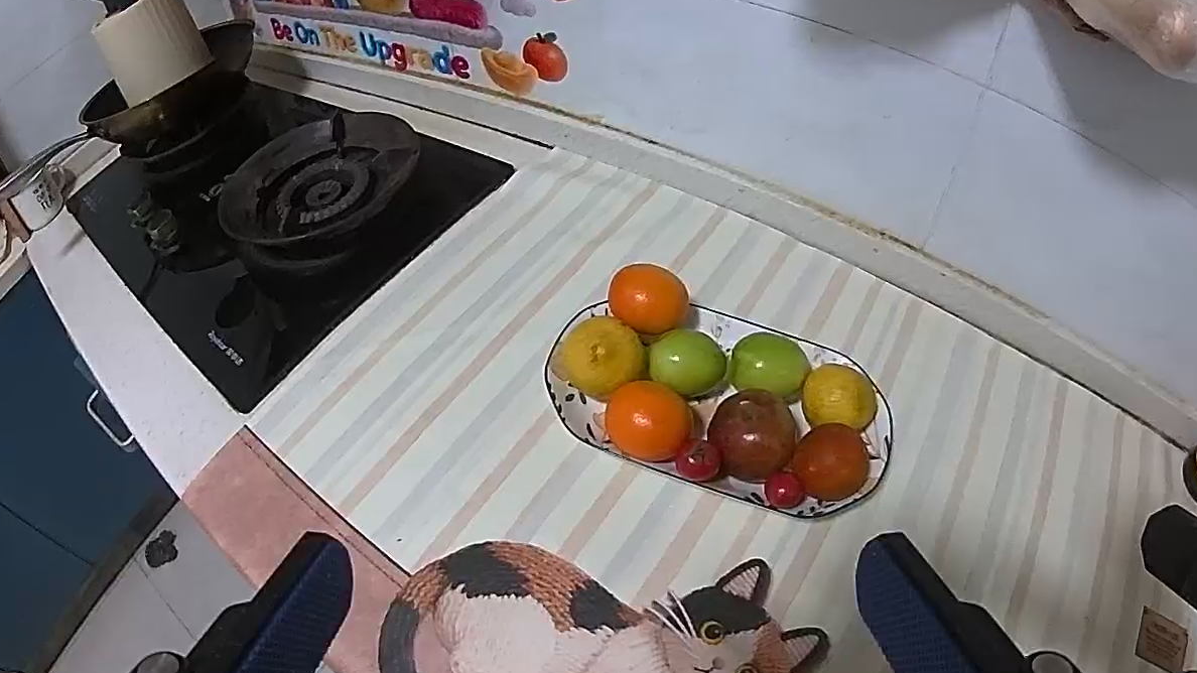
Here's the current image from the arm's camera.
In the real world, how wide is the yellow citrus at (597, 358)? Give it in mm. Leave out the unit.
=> 59
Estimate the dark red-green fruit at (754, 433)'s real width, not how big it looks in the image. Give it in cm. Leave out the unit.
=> 5.8
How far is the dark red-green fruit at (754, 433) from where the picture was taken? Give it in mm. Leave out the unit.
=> 410
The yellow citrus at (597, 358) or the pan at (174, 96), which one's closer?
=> yellow citrus
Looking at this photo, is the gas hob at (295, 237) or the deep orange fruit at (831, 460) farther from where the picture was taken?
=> gas hob
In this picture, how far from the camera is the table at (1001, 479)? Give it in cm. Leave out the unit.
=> 44.3
